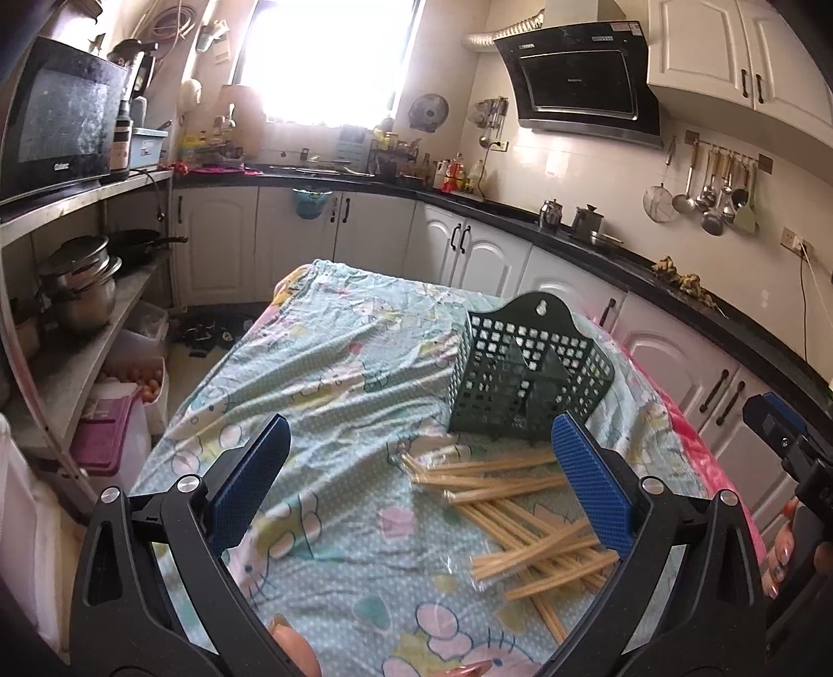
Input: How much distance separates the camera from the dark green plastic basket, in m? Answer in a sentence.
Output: The dark green plastic basket sits about 0.309 meters away.
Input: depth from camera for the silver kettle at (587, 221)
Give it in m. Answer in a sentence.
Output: The depth is 1.213 meters.
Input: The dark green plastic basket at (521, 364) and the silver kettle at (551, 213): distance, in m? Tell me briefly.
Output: roughly 1.224 meters
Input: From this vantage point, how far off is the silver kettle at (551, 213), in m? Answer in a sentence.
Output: The camera is 1.278 meters from the silver kettle at (551, 213).
